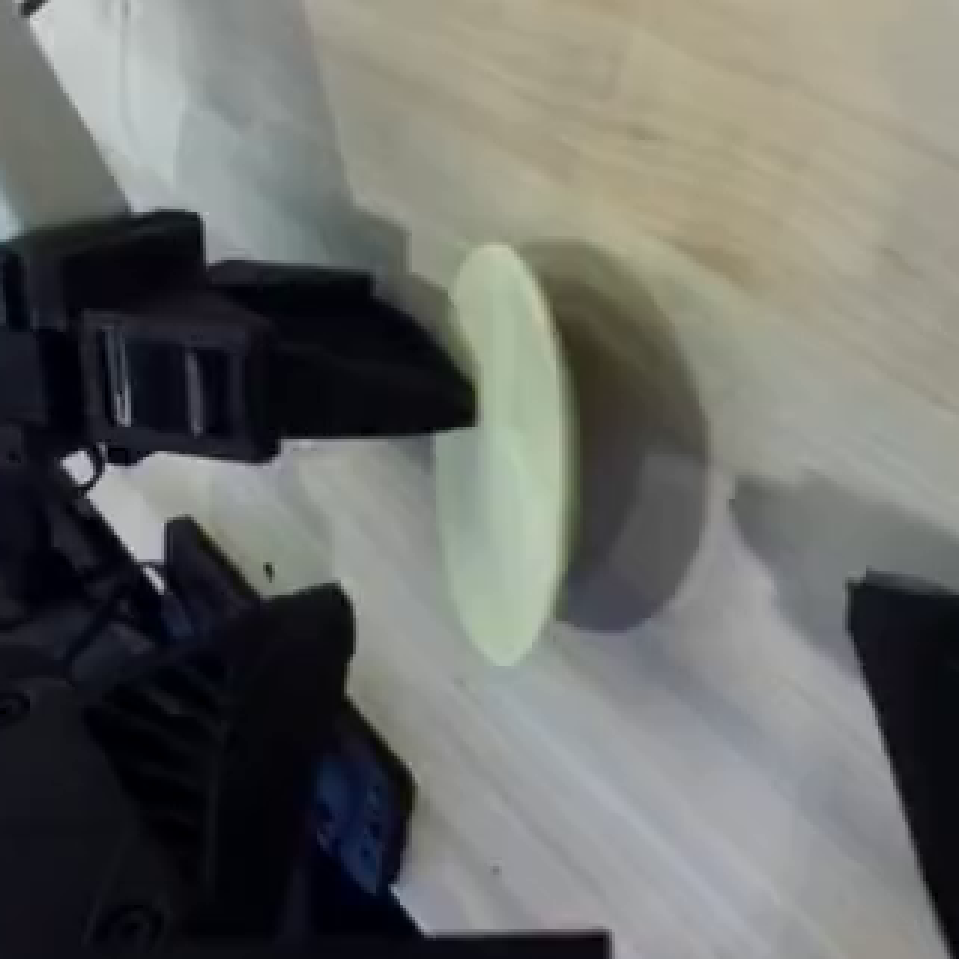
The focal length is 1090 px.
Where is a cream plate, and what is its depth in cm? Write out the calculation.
Pixel: (512, 449)
Opposite edges: (506, 246), (506, 664)
Apparent size = 664 − 246 = 418 px
Real size ≈ 11.2 cm
Distance = focal length × real size ÷ apparent size = 1090 × 11.2 ÷ 418 = 29.2 cm
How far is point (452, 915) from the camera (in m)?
0.429
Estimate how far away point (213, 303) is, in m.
0.310
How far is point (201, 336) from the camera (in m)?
0.286
